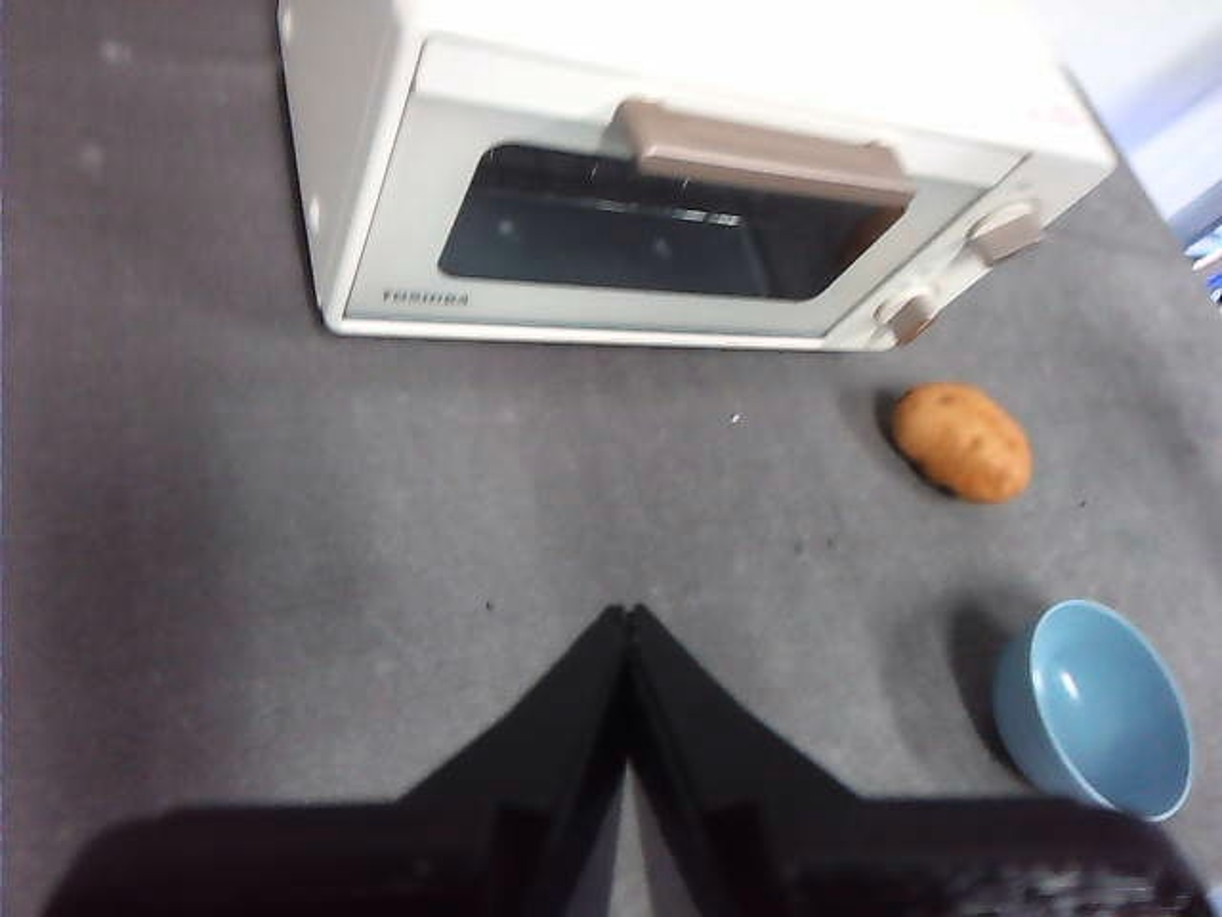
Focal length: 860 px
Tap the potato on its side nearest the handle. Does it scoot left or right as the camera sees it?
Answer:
right
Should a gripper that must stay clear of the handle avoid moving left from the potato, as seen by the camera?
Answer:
yes
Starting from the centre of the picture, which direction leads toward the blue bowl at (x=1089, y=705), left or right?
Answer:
right
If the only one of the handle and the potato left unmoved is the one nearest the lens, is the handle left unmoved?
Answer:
yes
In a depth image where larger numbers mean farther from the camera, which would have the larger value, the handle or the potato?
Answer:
the potato
